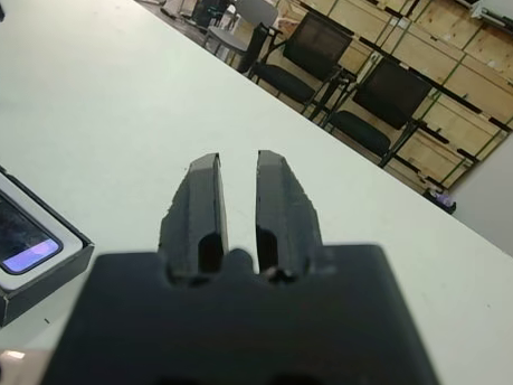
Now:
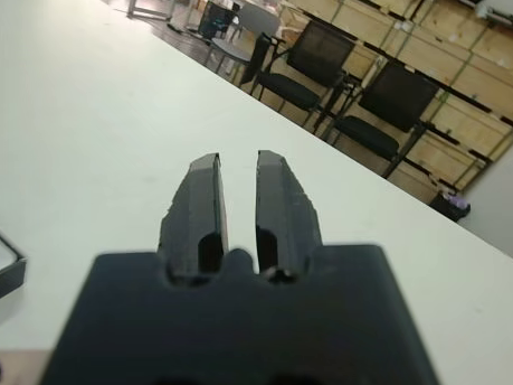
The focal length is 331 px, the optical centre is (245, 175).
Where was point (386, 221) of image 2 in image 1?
[397, 215]
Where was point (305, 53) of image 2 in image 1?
[302, 45]
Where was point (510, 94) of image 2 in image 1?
[499, 95]
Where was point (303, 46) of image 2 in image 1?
[300, 38]
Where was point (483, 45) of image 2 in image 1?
[475, 45]
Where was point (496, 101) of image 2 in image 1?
[486, 102]
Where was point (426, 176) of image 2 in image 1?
[415, 173]
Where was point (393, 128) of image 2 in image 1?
[386, 124]
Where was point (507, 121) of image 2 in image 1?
[496, 122]
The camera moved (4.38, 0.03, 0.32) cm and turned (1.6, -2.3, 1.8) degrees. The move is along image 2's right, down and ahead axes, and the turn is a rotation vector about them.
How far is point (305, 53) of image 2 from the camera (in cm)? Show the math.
Match in image 1: (302, 45)
Lens distortion: small
Corrected for the turn = (302, 45) rotated by (-1.6, 2.3, -1.8) degrees = (311, 53)
Disparity in x = 311 − 305 = 6 px, too small to triangulate
Estimated depth ≈ 254.1 cm
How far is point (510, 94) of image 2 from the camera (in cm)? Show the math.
Match in image 1: (499, 95)
Lens distortion: small
Corrected for the turn = (499, 95) rotated by (-1.6, 2.3, -1.8) degrees = (516, 94)
Disparity in x = 516 − 510 = 6 px, too small to triangulate
Estimated depth ≈ 214.9 cm
